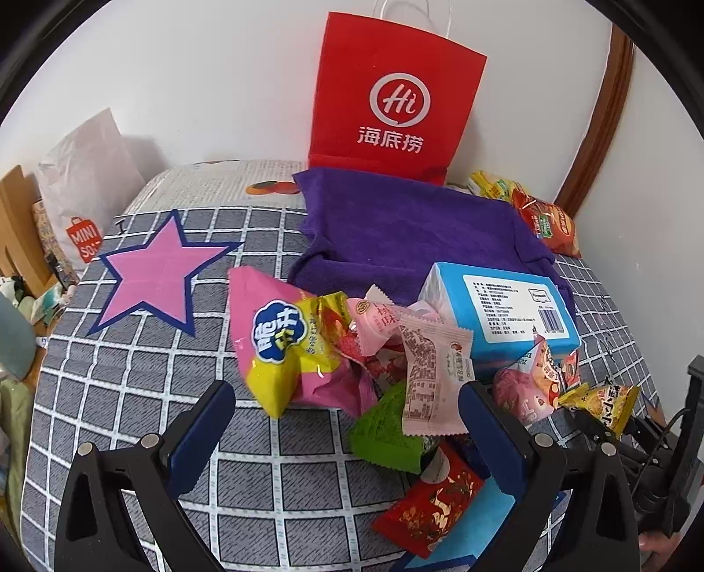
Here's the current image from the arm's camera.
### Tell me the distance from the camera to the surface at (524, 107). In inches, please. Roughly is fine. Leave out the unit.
14

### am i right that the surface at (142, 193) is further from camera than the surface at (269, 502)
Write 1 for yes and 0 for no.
1

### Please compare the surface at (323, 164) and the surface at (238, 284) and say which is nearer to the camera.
surface at (238, 284)

